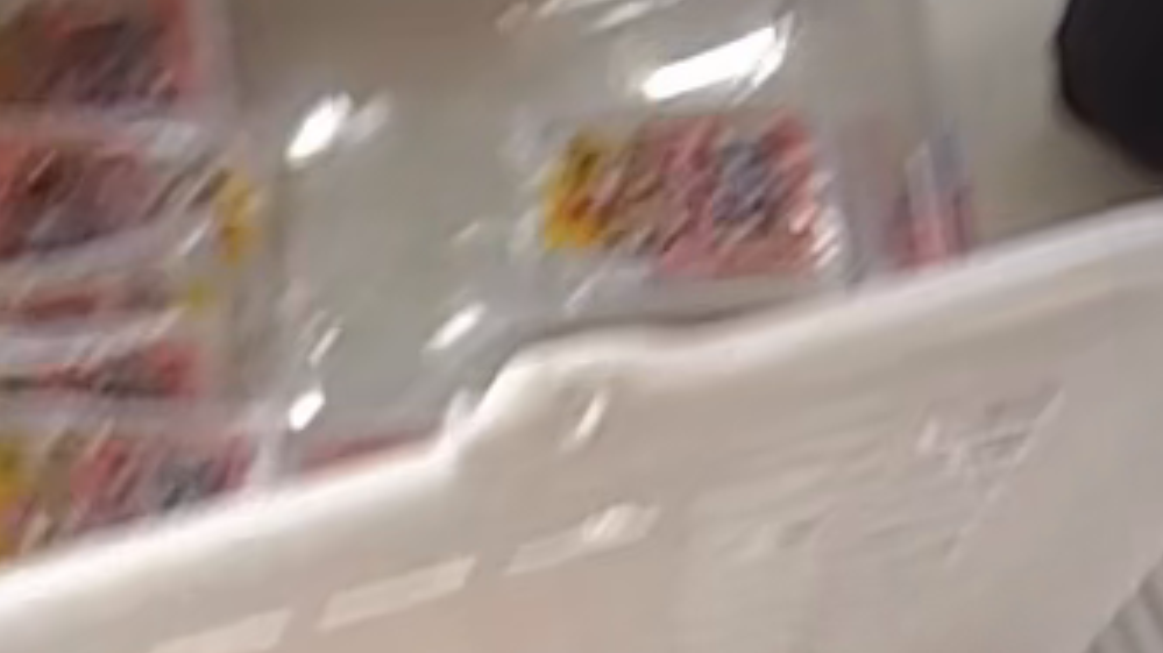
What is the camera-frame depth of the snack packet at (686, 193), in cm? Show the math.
Edge pixels: (539, 193), (830, 193)
True size parallel to the image plane ≈ 8.4 cm
Apparent size = 830 - 539 = 291 px
Focal length ≈ 1950 px
Depth = focal length * true size / apparent size = 1950 * 8.4 / 291 = 56.3 cm
